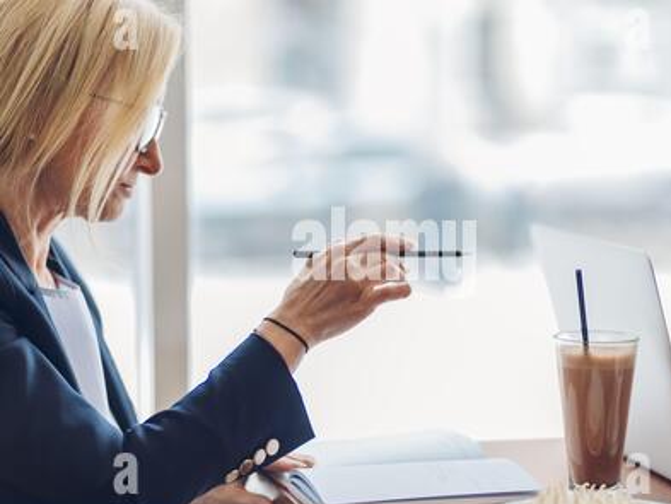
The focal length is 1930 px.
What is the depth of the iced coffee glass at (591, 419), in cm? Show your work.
Opposite edges: (596, 332), (596, 486)
True size ≈ 14.7 cm
Apparent size = 486 − 332 = 154 px
Depth = focal length × true size ÷ apparent size = 1930 × 14.7 ÷ 154 = 184.2 cm
